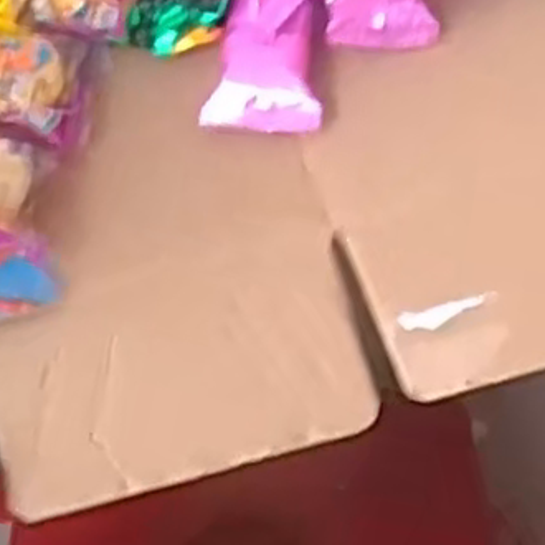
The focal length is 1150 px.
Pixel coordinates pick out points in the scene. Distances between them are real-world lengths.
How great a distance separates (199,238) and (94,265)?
4.0 centimetres

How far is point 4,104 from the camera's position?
0.441 meters

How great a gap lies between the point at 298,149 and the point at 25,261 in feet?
0.376

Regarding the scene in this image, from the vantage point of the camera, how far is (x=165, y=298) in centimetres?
42.2

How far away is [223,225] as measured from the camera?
17.10 inches

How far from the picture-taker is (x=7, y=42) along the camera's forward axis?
1.481 feet

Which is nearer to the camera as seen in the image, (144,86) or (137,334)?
(137,334)

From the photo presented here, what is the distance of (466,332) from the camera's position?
412mm

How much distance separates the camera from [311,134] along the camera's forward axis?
45.2 centimetres

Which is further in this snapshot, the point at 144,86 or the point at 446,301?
the point at 144,86

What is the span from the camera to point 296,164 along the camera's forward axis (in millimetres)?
448

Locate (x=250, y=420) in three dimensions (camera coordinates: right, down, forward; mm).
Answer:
(-8, 53, 415)

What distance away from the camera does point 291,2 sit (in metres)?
0.456

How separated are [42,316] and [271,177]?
4.07 inches

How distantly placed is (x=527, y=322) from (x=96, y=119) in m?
0.183

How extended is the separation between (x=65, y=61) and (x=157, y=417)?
0.503ft

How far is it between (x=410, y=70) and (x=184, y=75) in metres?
0.092

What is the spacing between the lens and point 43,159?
43.5 centimetres

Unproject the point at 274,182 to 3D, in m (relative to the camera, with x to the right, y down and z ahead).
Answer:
(0.001, -0.035, 0.443)

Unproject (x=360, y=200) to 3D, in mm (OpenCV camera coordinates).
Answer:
(34, -28, 440)
